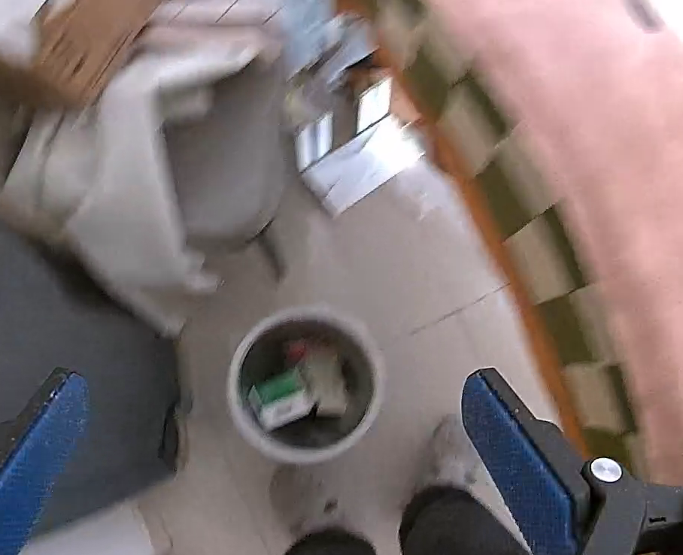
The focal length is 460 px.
Operator: Estimate the camera's range to the spot at pixel column 156, row 422. Measure in m. Round it.
Robot: 0.80 m
Operator: I'm trying to tell which is farther from the camera, the spot at pixel column 531, row 486 or the spot at pixel column 458, row 232.
Robot: the spot at pixel column 458, row 232
Operator: Is it the spot at pixel column 356, row 168 or the spot at pixel column 630, row 158 that's closer to the camera?
Robot: the spot at pixel column 630, row 158
Operator: what depth is the spot at pixel column 435, row 423 at
Measure in m. Round it.
Robot: 0.93 m
Operator: Camera-to-spot at pixel column 62, row 128 range? Measure in m. Round it.
Robot: 0.47 m
